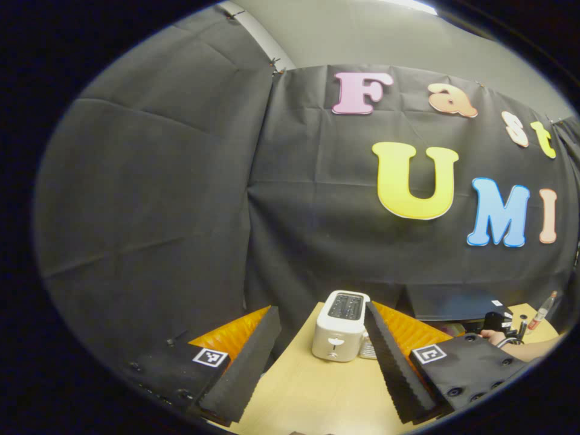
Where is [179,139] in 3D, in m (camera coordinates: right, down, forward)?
(-0.354, -0.272, 0.490)

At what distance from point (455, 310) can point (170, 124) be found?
3.350 ft

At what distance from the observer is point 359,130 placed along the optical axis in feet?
2.271

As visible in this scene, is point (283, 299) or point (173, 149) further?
point (283, 299)

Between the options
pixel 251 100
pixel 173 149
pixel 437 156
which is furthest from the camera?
pixel 251 100

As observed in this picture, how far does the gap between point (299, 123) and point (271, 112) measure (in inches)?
6.71

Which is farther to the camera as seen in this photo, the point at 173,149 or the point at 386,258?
the point at 386,258

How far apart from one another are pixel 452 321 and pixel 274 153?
3.062 ft

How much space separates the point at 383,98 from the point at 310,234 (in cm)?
77.8

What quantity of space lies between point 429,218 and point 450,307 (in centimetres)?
37.8

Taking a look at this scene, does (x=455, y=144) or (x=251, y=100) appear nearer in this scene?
(x=455, y=144)

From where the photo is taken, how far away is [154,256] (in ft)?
1.483

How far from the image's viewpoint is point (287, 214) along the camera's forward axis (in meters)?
0.797

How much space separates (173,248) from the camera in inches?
20.12

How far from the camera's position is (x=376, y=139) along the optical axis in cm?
66.7

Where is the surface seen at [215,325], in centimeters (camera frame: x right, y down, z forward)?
(-32.1, 48.3, 62.7)

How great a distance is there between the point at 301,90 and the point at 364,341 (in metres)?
1.198

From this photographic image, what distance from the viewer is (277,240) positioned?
0.835 m

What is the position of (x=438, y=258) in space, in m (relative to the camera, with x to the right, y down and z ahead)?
(0.565, 0.181, 0.565)

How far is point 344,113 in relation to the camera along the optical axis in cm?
72.3

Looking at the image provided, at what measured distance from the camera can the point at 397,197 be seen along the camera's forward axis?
0.628m

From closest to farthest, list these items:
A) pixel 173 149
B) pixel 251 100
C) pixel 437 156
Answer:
pixel 173 149 → pixel 437 156 → pixel 251 100

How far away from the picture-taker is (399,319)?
0.325 feet
